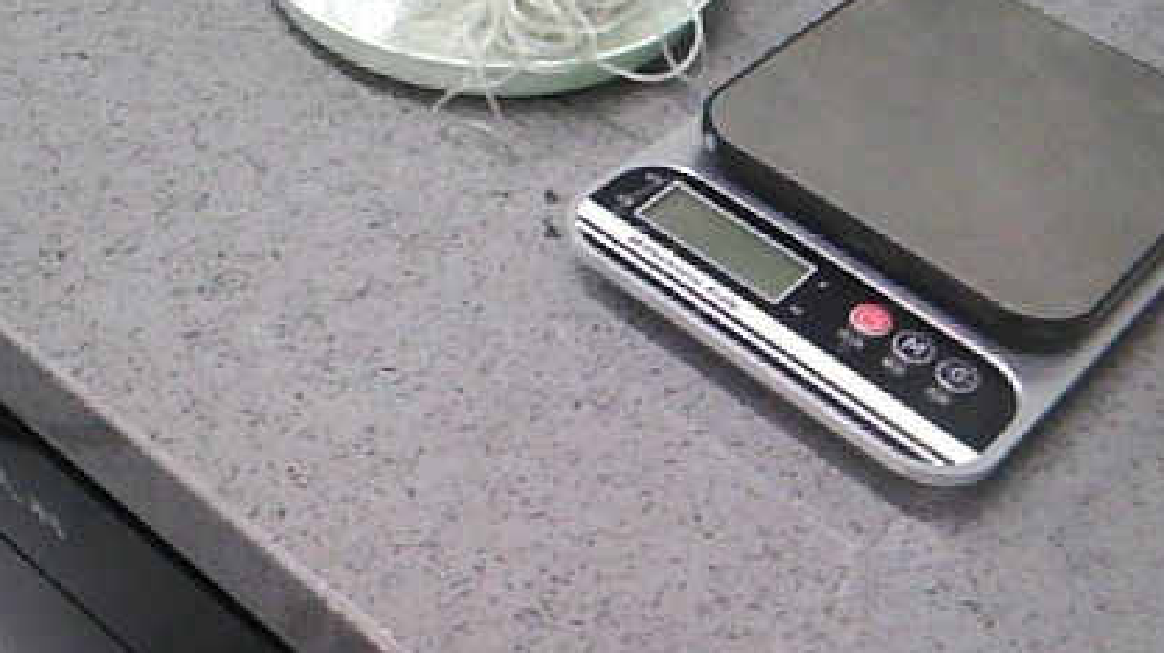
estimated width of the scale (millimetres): 142
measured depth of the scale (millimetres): 409
